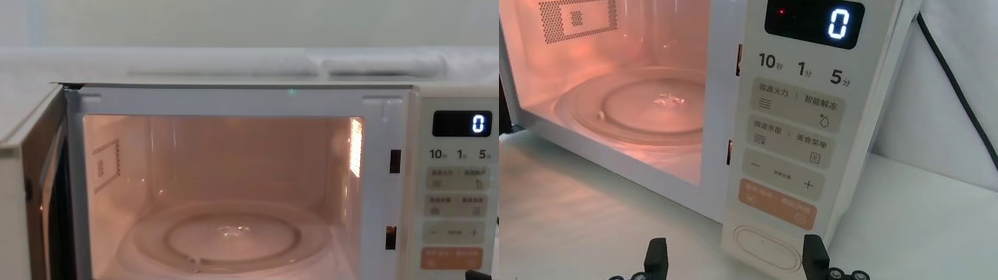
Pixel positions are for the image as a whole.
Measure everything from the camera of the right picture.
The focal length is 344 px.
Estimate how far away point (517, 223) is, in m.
0.336
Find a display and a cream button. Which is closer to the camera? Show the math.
Display: at (815, 21), depth ≈ 18.6 cm
Cream button: at (768, 246), depth ≈ 27.0 cm
Comparison: 18.6 < 27.0
Closer: display
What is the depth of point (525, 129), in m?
0.495
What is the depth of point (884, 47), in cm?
17.5
